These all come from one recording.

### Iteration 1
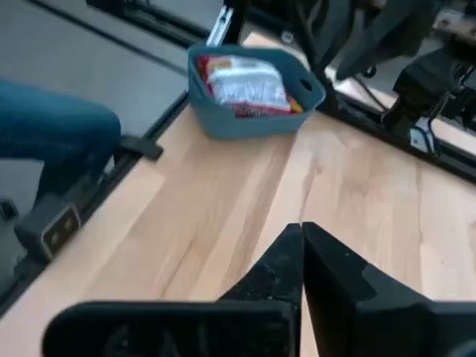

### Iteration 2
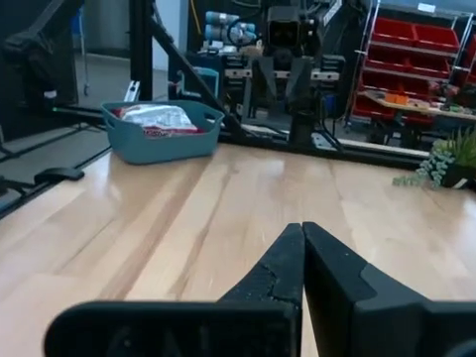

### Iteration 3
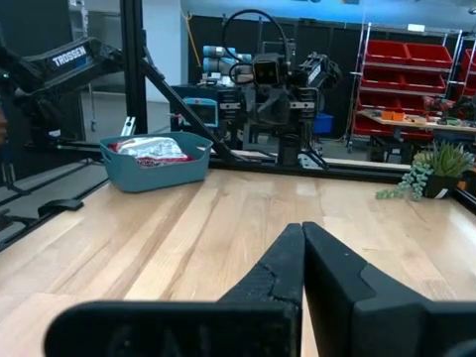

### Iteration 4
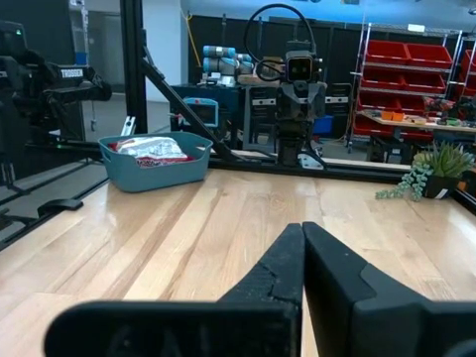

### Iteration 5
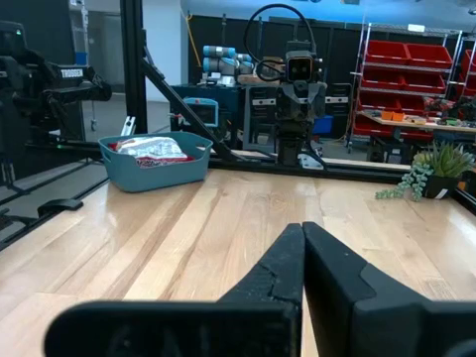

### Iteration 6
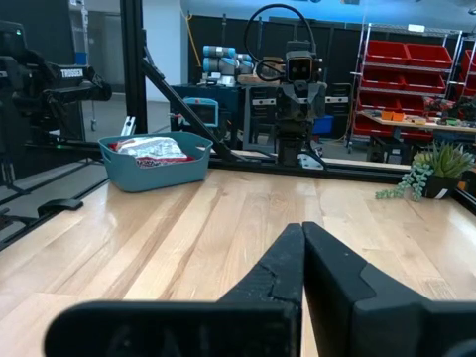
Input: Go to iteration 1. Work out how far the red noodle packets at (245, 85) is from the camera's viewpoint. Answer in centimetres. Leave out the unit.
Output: 47.3
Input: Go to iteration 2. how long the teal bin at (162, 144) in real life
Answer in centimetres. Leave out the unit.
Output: 19.5
